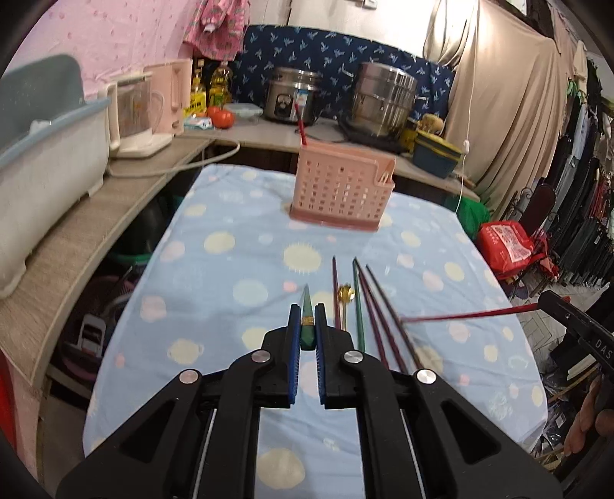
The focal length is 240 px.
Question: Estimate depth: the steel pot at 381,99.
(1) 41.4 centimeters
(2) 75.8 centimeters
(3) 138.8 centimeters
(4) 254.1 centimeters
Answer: (2) 75.8 centimeters

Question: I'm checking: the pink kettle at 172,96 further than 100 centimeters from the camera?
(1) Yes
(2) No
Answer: (2) No

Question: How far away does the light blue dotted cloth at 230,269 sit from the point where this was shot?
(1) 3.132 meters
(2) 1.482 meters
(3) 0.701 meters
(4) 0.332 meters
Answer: (4) 0.332 meters

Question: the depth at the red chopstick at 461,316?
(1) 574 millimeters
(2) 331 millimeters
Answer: (2) 331 millimeters

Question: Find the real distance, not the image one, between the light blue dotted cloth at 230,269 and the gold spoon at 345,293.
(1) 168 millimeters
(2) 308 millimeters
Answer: (1) 168 millimeters

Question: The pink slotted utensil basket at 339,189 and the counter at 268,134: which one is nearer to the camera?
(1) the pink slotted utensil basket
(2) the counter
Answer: (1) the pink slotted utensil basket

